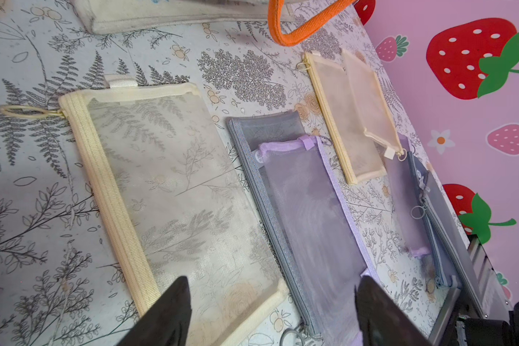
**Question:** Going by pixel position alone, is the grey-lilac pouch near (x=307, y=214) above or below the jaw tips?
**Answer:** The grey-lilac pouch near (x=307, y=214) appears above the jaw tips in the 2D image.

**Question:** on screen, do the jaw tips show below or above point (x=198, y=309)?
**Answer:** The jaw tips appear above point (x=198, y=309) in the photo.

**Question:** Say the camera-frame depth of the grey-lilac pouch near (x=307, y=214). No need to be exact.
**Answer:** The grey-lilac pouch near (x=307, y=214) sits about 295 millimeters away.

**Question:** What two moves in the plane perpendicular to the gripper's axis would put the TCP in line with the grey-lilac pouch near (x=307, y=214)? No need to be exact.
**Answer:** The in-plane displacement from the gripper axis to the grey-lilac pouch near (x=307, y=214) amounts to 35 millimeters right and 114 millimeters down.

